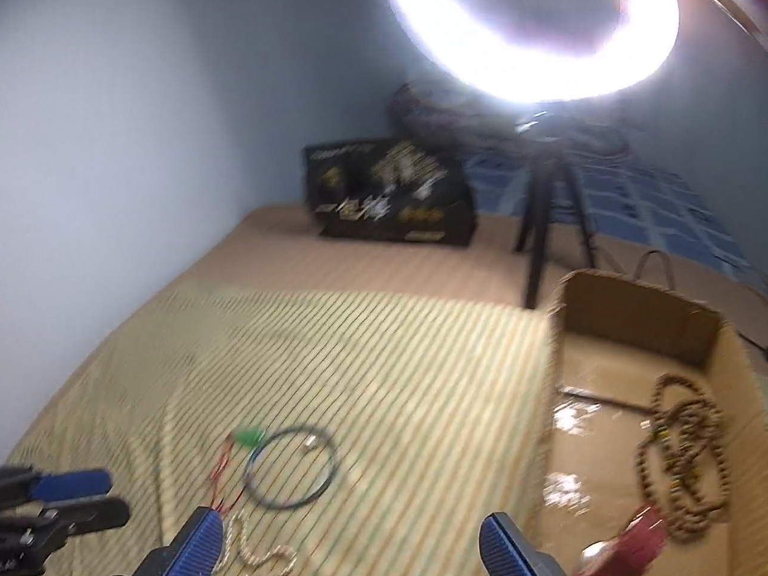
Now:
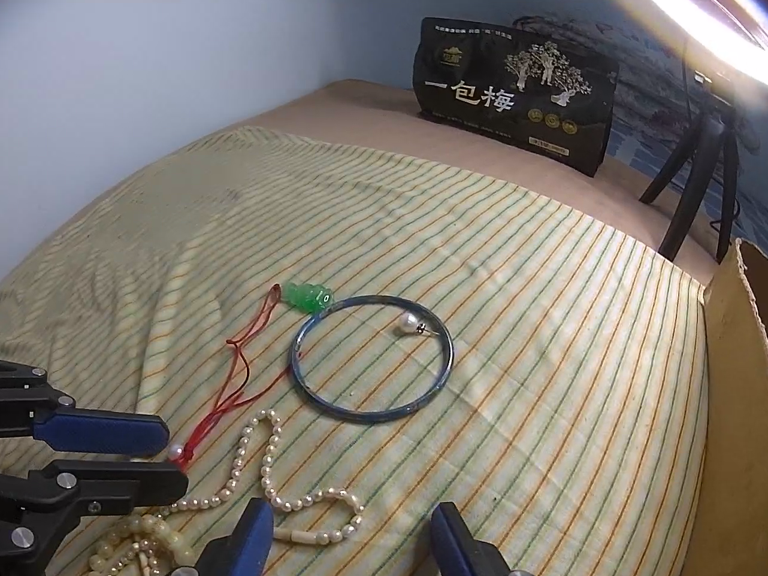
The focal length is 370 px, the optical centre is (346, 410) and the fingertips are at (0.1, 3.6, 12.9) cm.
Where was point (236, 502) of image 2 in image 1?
[228, 568]
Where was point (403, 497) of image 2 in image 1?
[315, 546]
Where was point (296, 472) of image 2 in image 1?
[257, 545]
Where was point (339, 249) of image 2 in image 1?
[266, 395]
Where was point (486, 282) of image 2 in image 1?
[362, 395]
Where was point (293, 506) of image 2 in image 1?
[258, 562]
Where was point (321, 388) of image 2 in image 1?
[266, 493]
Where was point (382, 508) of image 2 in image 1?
[305, 553]
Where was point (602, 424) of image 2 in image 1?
[444, 473]
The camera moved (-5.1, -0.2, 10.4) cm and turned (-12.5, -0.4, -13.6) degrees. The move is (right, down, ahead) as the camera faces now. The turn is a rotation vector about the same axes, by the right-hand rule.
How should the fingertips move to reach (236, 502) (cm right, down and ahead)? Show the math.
Match in image 1: (228, 568)
Lens distortion: too large to triangulate
Depth by eye ≈ 13.3 cm
Right of the camera ≈ -4.2 cm
Down from the camera ≈ 3.5 cm
Offset = (right, down, depth) − fingertips = (-4.2, 3.5, 13.3) − (0.1, 3.6, 12.9) = (-4.3, -0.1, 0.4) cm
Would closing now pinch that exact spot? maybe
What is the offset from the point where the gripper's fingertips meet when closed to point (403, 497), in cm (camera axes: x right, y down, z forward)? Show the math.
Match in image 1: (315, 546)
Lens distortion: small
With the camera's turn undone = (315, 546) rotated by (12.5, 0.4, 13.6) degrees = (299, 451)
Disparity in x = 299 − 403 = -104 px
Pixels from centre = 299 − 346 = -47 px
Depth = (focal length × move right − pixels from centre × move ahead) ÷ disparity = (370 × (-5.1) − (-47) × 10.4) ÷ (-104) = (-1887 − (-488.8)) ÷ (-104) = -1398.2 ÷ (-104) = 13.4 cm
Right of the camera = (x − centre x) × depth ÷ focal length = (403 − 346) × 13.4 ÷ 370 = 2.1 cm
Down from the camera = (y − centre y) × depth ÷ focal length = (497 − 410) × 13.4 ÷ 370 = 3.2 cm
Offset = (right, down, depth) − fingertips = (2.1, 3.2, 13.4) − (0.1, 3.6, 12.9) = (2.0, -0.4, 0.5) cm
Would closing now pinch that exact spot? maybe
